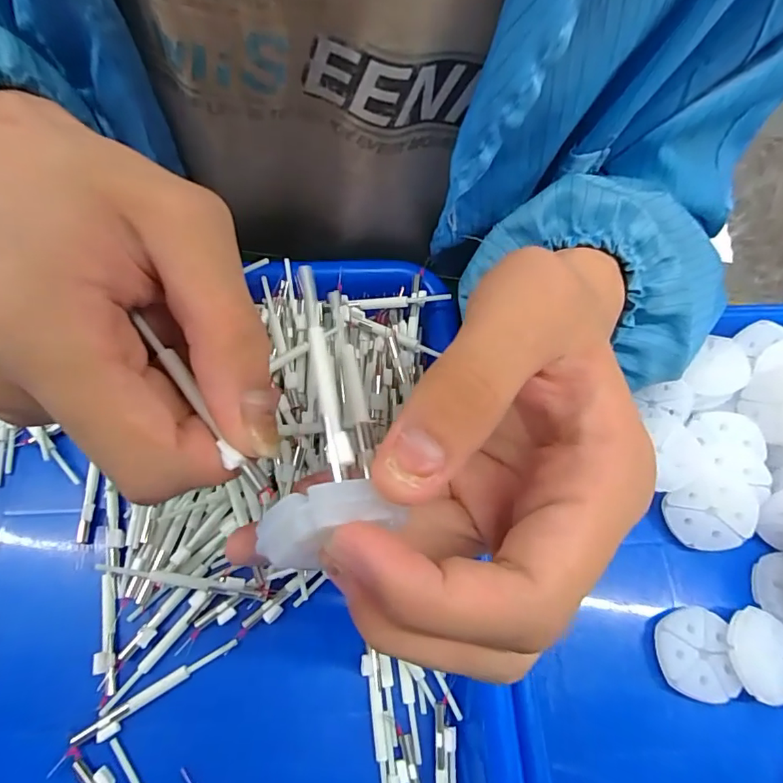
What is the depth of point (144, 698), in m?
0.200
